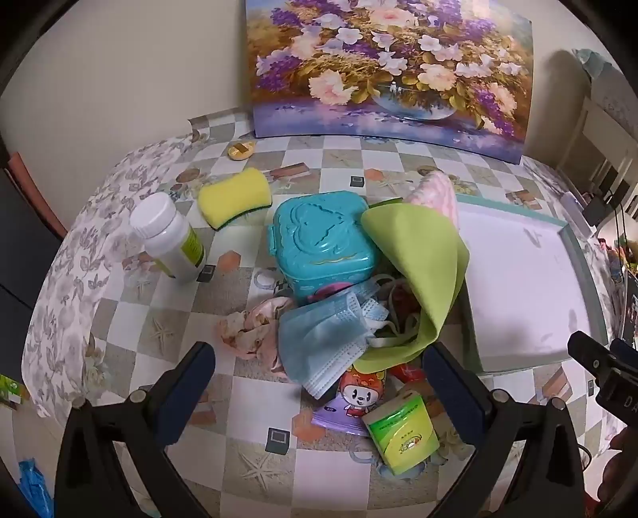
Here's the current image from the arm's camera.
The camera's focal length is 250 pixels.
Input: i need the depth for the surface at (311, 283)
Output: 18.6 cm
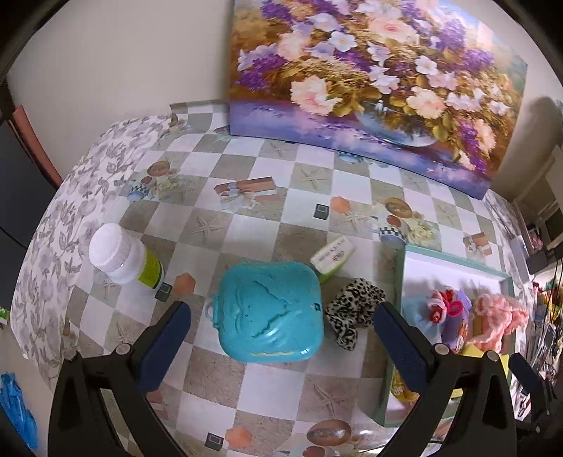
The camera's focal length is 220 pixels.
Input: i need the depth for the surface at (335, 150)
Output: 37.3 cm
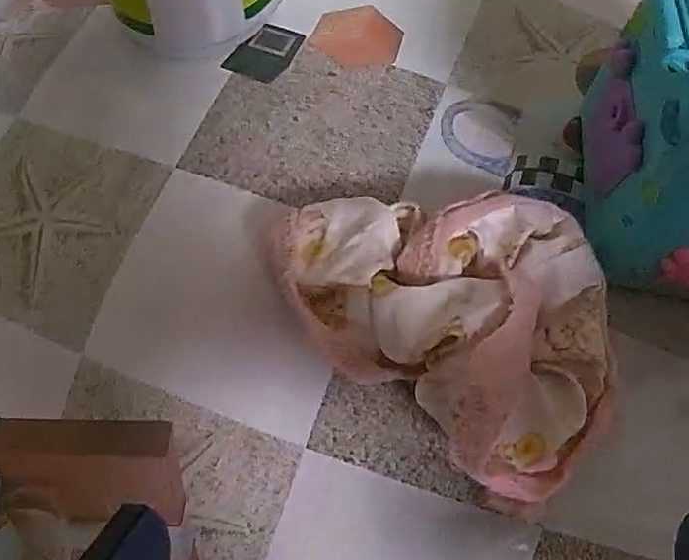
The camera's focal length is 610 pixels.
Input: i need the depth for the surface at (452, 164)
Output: 18.2 cm
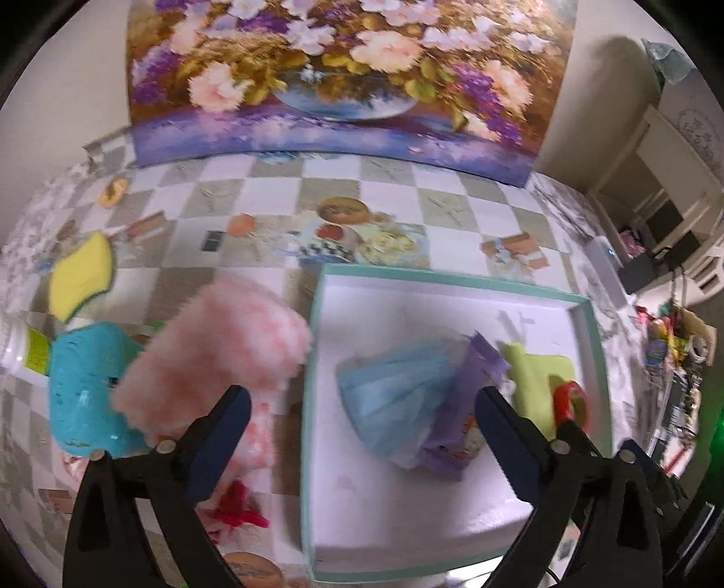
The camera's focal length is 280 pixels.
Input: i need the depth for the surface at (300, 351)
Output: 15.6 cm
